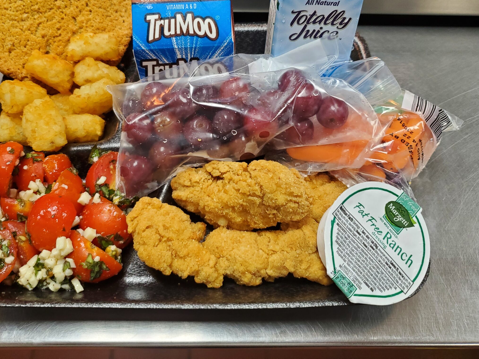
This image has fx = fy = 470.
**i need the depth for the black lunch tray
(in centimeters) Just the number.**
26.9

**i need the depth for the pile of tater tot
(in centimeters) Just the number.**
32.0

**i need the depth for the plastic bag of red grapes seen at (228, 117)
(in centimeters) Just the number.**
27.4

